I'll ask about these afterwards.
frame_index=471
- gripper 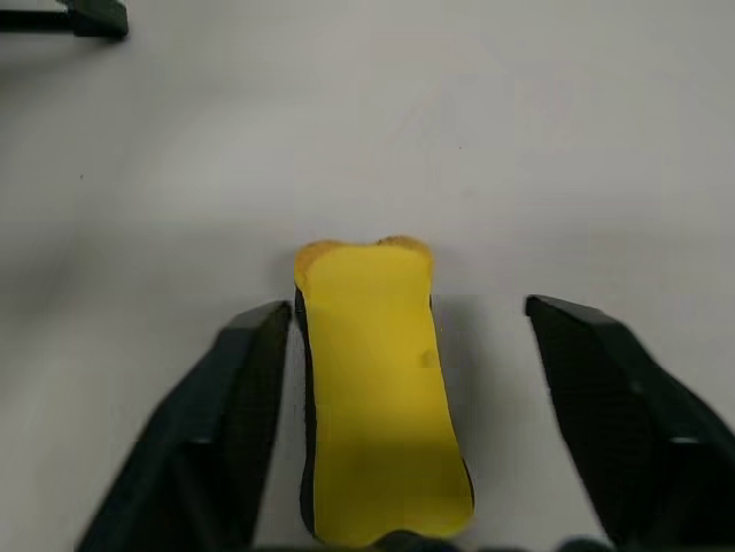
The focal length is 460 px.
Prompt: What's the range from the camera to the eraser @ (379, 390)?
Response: I'd say 108 mm.

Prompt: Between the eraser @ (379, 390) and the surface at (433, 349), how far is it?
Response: Roughly 18 mm in a straight line.

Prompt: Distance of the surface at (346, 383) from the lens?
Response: I'd estimate 108 mm.

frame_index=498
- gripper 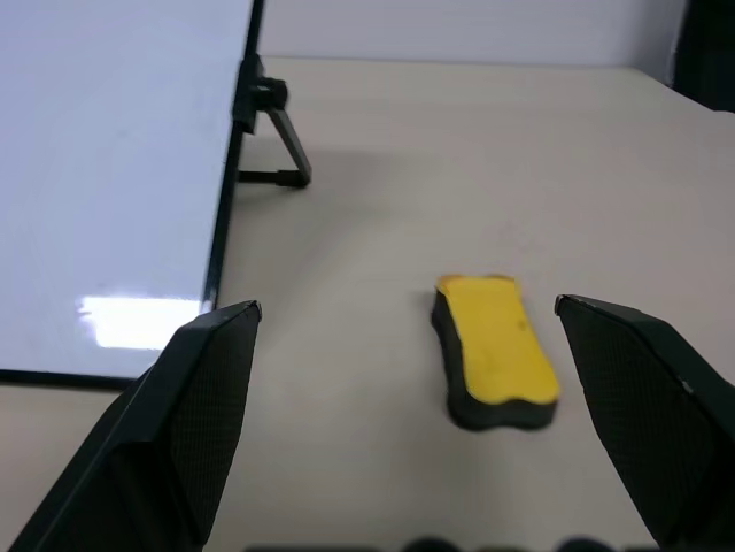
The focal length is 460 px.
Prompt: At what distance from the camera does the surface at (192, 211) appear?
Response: 187 mm, roughly.

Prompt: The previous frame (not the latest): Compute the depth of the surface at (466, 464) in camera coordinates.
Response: Approximately 116 mm.

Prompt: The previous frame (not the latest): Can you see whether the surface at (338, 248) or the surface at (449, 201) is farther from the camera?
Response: It's the surface at (449, 201).

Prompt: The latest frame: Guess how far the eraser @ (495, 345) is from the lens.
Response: 184 mm, roughly.

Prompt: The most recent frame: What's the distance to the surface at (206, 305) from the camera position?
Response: I'd estimate 176 mm.

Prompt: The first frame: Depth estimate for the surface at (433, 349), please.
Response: Its depth is about 115 mm.

